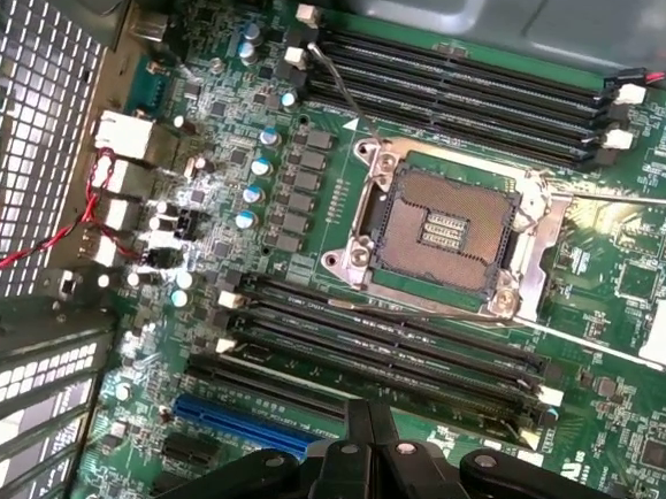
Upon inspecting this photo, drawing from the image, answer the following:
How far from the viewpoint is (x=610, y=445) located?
0.206m

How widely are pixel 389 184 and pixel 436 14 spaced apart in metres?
0.082

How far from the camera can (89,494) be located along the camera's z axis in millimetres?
227

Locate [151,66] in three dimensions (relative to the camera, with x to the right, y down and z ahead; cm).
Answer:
(-8.9, -9.0, 22.1)

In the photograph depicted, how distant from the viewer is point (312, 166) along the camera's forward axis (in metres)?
0.214

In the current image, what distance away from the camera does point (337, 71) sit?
214 mm

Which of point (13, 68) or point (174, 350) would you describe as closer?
point (13, 68)

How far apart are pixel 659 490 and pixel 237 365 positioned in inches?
7.98

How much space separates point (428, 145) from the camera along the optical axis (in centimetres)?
21.5

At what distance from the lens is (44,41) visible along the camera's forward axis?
161mm

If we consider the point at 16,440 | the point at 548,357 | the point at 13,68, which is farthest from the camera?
the point at 548,357

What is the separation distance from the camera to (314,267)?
0.219m

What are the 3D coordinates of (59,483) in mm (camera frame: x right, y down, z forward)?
(-133, 114, 219)

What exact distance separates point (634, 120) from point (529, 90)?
5.0 centimetres

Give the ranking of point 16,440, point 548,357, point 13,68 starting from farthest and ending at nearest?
point 548,357 → point 16,440 → point 13,68

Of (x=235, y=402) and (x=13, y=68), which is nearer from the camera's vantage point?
(x=13, y=68)

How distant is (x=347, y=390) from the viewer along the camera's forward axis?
0.214 meters

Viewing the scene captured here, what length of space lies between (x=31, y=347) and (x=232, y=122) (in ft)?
0.429

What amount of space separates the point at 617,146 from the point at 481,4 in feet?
0.277

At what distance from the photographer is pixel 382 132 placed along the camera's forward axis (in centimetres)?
21.7

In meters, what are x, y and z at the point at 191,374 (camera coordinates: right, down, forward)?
(-0.067, 0.059, 0.215)

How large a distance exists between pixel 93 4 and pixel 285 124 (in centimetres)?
9.1
